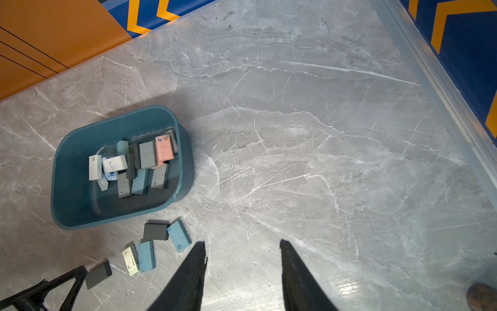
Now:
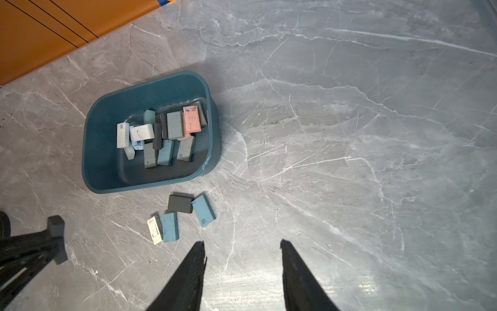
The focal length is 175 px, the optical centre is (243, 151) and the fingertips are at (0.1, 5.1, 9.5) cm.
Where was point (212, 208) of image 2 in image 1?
[187, 233]
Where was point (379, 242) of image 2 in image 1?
[337, 250]
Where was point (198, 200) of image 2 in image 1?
[174, 226]
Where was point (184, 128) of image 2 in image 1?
[157, 157]
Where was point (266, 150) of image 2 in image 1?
[236, 172]
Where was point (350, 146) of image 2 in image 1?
[308, 165]
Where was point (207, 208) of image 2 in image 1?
[183, 233]
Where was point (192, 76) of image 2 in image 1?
[161, 109]
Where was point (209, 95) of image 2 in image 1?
[178, 125]
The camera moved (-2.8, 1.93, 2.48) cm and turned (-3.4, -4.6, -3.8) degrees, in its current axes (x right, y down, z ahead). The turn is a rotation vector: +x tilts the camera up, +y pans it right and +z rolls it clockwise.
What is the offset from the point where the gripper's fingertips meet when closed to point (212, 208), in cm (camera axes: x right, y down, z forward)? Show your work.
Same point in image 1: (187, 233)
Lens distortion: small
With the camera's turn undone = (187, 233) rotated by (3.4, 4.6, 3.8) degrees = (199, 216)
Shift in x = 199 - 212 = -13 px
Pixels from centre = 199 - 243 = -44 px
Depth = (focal length × move right - pixels from centre × move ahead) / shift = (175 × (-2.8) - (-44) × 2.48) / (-13) = (-490 - (-109.12)) / (-13) = -380.88 / (-13) = 29.3 cm
Right of the camera ≈ -5.1 cm
Down from the camera ≈ 8.9 cm
From the fingertips = (right, down, depth) - fingertips = (-5.1, 8.9, 29.3) - (0.1, 5.1, 9.5) = (-5.2, 3.8, 19.8) cm
Between the fingers? no
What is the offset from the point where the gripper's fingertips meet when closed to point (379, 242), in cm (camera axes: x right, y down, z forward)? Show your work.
Same point in image 1: (337, 250)
Lens distortion: small
With the camera's turn undone = (337, 250) rotated by (3.4, 4.6, 3.8) degrees = (346, 247)
Shift in x = 346 - 379 = -33 px
Pixels from centre = 346 - 243 = 103 px
Depth = (focal length × move right - pixels from centre × move ahead) / shift = (175 × (-2.8) - 103 × 2.48) / (-33) = (-490 - 255.44) / (-33) = -745.44 / (-33) = 22.6 cm
Right of the camera ≈ 17.7 cm
Down from the camera ≈ 11.0 cm
From the fingertips = (right, down, depth) - fingertips = (17.7, 11.0, 22.6) - (0.1, 5.1, 9.5) = (17.6, 5.9, 13.1) cm
Between the fingers? no
